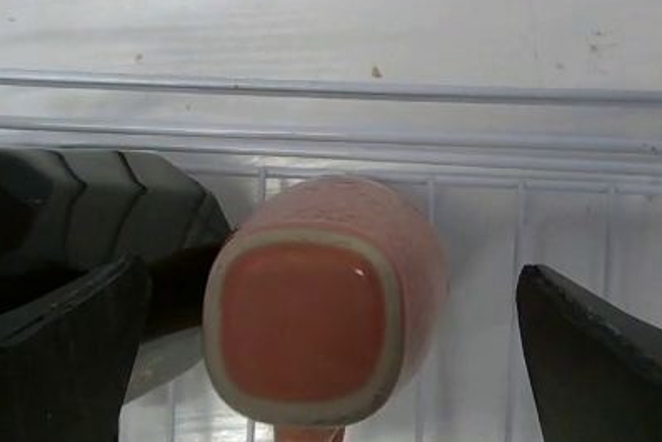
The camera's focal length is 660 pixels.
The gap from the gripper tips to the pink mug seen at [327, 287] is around 0.6 inches.
